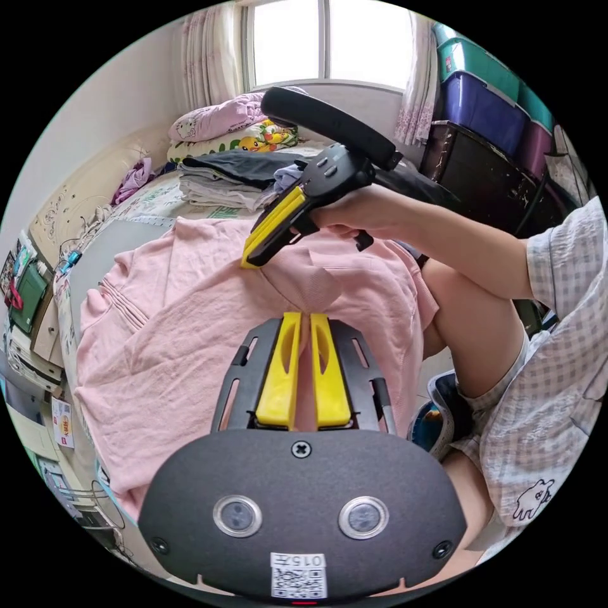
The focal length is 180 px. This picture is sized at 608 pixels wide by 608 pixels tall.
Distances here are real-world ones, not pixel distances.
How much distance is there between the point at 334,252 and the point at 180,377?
0.330 metres

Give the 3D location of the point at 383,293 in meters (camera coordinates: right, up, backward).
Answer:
(0.123, 0.026, -0.263)

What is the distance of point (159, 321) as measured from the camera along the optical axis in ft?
0.739

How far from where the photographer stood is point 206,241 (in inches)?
14.18

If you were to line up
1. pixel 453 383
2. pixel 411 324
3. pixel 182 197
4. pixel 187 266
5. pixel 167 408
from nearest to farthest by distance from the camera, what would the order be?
pixel 167 408, pixel 411 324, pixel 187 266, pixel 453 383, pixel 182 197

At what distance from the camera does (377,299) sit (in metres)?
0.259

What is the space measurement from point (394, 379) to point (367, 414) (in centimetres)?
19.0

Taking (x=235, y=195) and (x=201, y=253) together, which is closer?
(x=201, y=253)

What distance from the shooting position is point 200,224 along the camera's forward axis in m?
0.369

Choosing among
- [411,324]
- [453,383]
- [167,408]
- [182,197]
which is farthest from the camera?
[182,197]

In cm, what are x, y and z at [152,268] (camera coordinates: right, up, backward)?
(-37.6, 10.1, -33.4)

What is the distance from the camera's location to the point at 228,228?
37.4 centimetres

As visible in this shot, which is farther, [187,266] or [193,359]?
[187,266]

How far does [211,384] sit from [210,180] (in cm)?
64.9

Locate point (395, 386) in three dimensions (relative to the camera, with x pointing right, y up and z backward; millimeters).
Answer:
(123, -104, -211)

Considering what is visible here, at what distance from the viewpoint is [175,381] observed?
181mm

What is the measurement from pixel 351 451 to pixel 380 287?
259 millimetres

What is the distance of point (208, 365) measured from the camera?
0.658 feet

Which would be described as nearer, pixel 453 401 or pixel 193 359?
pixel 193 359

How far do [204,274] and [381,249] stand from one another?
35.1cm

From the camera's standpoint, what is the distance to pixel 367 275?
0.273 m

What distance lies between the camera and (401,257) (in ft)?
1.032

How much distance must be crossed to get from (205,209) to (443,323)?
749mm
